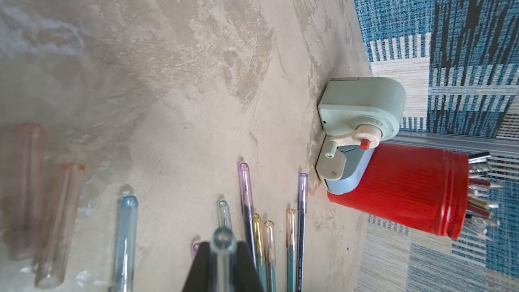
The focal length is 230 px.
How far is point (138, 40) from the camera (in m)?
0.123
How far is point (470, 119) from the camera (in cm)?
60.7
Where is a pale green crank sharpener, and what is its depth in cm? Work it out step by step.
Location: (361, 105)
Opposite edges: (359, 181), (362, 77)
Size in pixels = √((362 − 359)² + (181 − 77)²) = 104 px
Physical size ≈ 12.4 cm
Distance from the camera = focal length × physical size / size in pixels = 230 × 12.4 / 104 = 27.4 cm
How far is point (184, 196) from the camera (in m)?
0.152
